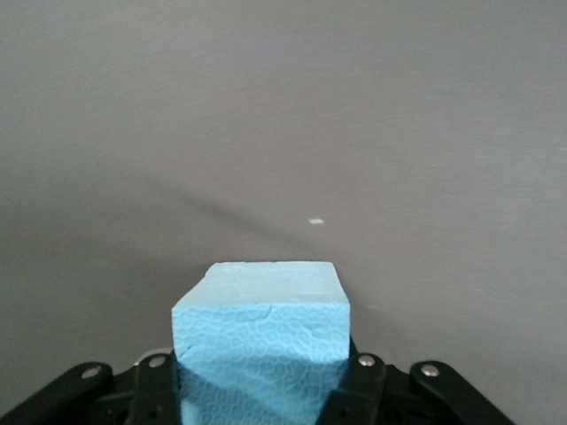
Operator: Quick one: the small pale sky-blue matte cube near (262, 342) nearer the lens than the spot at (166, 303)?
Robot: Yes
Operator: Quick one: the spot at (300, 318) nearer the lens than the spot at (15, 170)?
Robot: Yes
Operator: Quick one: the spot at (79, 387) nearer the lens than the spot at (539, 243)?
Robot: Yes
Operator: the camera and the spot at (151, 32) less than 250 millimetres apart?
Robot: Yes
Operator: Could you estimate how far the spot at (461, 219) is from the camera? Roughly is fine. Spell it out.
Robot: One hundred sixty-nine millimetres
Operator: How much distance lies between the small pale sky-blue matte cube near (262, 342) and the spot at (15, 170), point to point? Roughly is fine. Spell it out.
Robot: One hundred fifty-three millimetres
